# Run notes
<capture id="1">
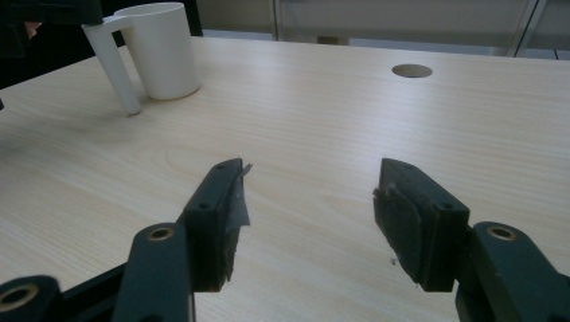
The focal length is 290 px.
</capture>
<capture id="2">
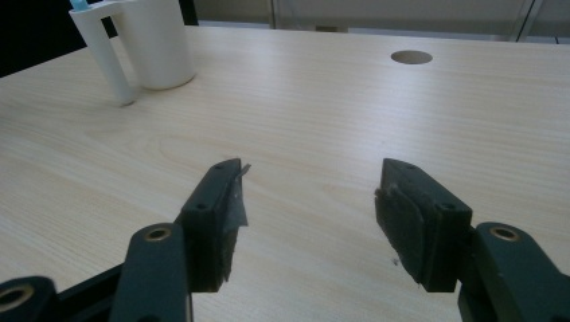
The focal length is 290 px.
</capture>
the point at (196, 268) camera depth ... 7.1 cm
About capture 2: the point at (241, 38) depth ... 49.2 cm
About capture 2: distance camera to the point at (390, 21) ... 138.9 cm
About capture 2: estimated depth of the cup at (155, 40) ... 30.6 cm
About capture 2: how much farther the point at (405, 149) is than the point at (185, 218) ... 16.4 cm
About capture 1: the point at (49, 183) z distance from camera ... 24.7 cm
